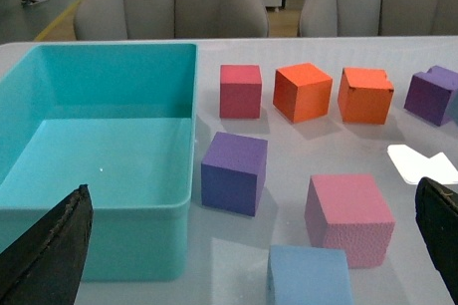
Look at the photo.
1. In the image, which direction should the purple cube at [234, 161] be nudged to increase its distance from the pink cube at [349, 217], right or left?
Left
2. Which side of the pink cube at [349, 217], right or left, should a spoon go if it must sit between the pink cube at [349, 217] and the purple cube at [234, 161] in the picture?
Left
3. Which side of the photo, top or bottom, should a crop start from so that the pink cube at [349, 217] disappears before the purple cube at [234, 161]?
Bottom
